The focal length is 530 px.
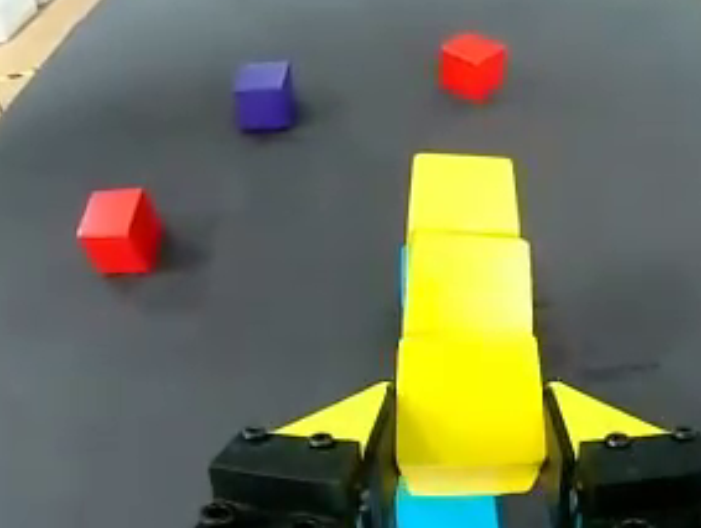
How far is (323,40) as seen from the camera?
36.8cm

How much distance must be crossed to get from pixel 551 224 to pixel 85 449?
0.796 feet

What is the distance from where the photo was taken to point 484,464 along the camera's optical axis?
3.62 inches

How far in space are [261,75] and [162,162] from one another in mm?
79

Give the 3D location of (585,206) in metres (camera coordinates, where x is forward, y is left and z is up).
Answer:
(0.249, -0.120, 0.028)

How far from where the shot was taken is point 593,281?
8.71 inches

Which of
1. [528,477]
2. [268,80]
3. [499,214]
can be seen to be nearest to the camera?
[528,477]

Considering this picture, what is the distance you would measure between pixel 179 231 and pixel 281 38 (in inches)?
7.66

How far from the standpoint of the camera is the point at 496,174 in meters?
0.145

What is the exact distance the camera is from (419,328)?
0.371 ft

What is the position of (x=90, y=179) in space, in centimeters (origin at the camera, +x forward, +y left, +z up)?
(29.6, 16.5, 4.5)

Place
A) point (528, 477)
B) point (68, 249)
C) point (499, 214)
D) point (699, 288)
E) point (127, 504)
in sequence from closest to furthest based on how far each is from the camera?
point (528, 477) < point (499, 214) < point (127, 504) < point (699, 288) < point (68, 249)

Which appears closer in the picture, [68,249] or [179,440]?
[179,440]

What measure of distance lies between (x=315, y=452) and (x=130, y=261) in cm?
19.2

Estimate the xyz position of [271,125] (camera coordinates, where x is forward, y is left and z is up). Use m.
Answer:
(0.303, 0.049, 0.080)

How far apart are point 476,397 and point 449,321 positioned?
20 millimetres

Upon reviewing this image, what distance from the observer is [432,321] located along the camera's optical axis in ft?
0.375

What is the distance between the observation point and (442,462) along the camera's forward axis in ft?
0.307

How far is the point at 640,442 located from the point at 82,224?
0.794 feet

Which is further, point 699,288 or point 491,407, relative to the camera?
point 699,288

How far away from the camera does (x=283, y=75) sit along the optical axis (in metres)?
0.290

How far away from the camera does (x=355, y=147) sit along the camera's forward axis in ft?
0.953

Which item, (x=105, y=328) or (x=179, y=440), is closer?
(x=179, y=440)
